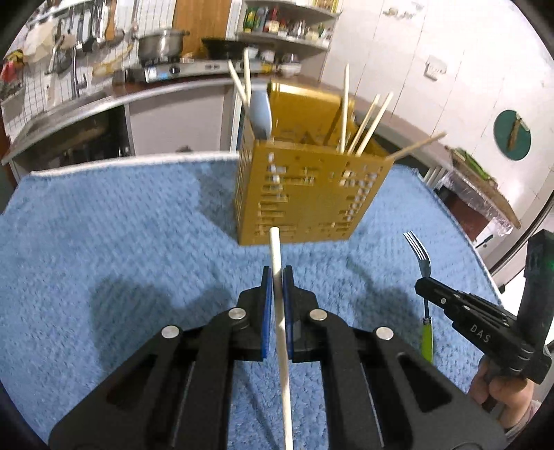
Is the point at (x=365, y=388) at a shallower depth than the point at (x=107, y=295)?
=> Yes.
I want to know how far the point at (x=365, y=388) is from the point at (x=342, y=392). (in cm) Tell me briefly.
=> It comes to 0.7cm.
Which one's further back, the point at (x=220, y=163) or the point at (x=392, y=362)? Tell me briefly.
=> The farther one is the point at (x=220, y=163).
Calculate the distance from the point at (x=282, y=38) to the point at (x=392, y=362). (in cm) Tell me briefly.
=> Close to 175.8cm.
Where along the depth axis is the point at (x=444, y=112), counting from the camera? (in cm) Tell me briefly.
=> I'd estimate 97.3cm.
Depth order question: does the point at (x=342, y=392) come after the point at (x=282, y=38) going away from the camera?
=> No.
